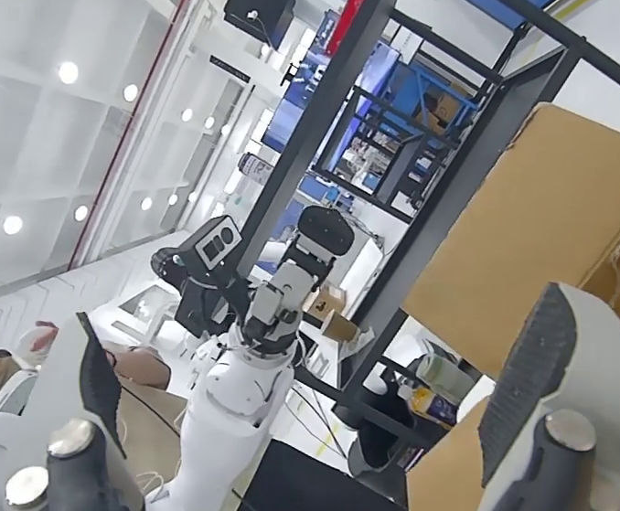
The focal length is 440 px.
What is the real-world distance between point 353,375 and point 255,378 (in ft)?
1.210

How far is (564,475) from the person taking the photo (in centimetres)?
6.5

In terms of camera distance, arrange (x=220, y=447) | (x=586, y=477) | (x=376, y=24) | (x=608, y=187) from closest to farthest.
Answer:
1. (x=586, y=477)
2. (x=608, y=187)
3. (x=220, y=447)
4. (x=376, y=24)

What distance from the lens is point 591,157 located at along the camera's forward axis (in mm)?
342

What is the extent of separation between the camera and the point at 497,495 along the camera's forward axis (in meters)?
0.071

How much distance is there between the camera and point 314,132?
0.833m

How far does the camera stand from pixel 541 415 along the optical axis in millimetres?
73

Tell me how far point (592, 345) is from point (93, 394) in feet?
0.319

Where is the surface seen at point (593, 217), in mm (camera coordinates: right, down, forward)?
(230, -28, 343)

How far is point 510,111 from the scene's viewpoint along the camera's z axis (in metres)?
0.820

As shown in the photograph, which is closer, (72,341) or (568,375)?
(568,375)

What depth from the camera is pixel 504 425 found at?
3.26 inches

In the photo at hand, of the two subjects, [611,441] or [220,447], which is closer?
[611,441]

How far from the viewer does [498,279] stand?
381mm

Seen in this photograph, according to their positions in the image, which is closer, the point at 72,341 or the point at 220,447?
the point at 72,341

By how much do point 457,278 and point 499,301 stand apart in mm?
42

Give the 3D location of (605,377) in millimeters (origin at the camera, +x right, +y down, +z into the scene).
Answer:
(52, 22, 74)

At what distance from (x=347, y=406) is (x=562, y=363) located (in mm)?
805

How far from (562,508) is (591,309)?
0.129 ft

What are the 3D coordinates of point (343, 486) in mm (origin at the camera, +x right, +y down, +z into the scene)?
(66, 471, 865)

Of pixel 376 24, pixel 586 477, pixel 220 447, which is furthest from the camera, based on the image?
pixel 376 24

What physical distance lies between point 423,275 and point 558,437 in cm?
36.0

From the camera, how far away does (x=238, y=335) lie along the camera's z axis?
0.482m
